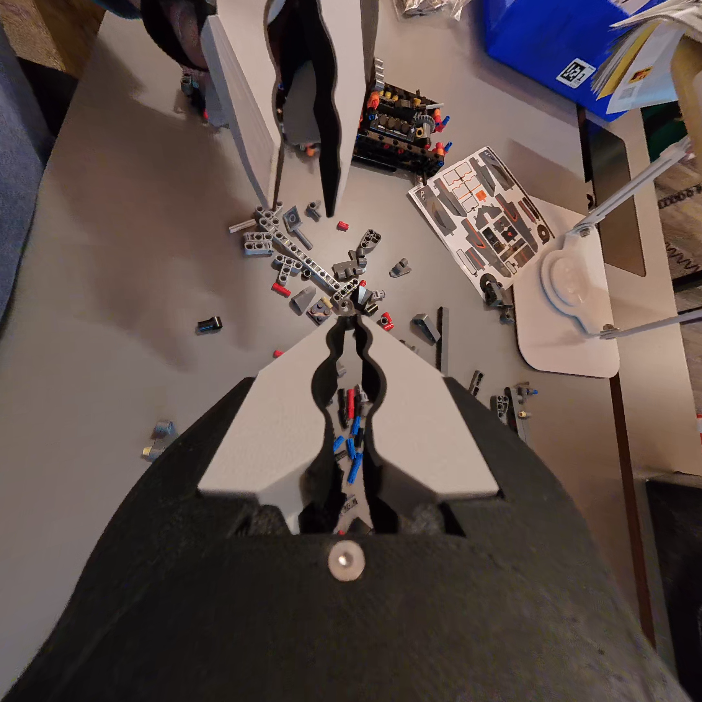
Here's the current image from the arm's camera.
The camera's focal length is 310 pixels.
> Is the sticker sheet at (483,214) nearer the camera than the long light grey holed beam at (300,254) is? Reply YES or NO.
NO
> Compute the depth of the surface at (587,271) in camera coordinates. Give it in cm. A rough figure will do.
40 cm
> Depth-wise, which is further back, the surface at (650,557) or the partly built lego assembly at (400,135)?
the surface at (650,557)
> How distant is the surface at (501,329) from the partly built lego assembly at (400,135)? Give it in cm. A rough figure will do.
23 cm
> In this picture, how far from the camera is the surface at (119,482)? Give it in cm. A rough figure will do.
20 cm
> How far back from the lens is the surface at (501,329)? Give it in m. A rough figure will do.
0.34 m
